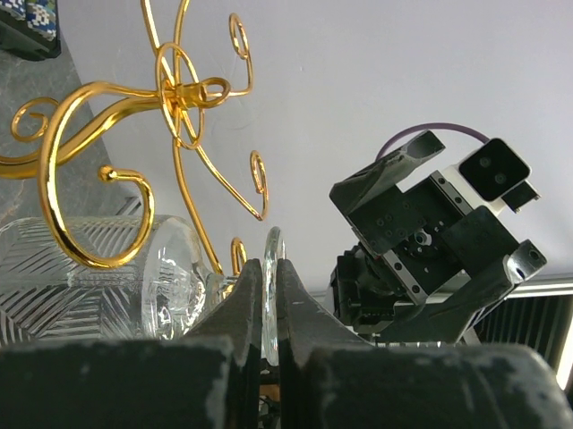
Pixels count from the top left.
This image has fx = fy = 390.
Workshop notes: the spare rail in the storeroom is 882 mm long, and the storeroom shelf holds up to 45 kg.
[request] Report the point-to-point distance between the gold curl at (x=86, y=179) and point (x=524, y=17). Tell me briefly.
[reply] Estimated: 73.1 centimeters.
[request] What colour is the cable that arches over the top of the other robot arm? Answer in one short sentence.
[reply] The cable is purple.
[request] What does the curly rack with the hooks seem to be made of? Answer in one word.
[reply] Metal
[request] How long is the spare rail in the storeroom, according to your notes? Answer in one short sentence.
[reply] The spare rail is 882 mm long.
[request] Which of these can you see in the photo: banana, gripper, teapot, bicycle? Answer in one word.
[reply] Gripper
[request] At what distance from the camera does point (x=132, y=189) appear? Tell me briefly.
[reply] Roughly 76.6 centimeters from the viewpoint.
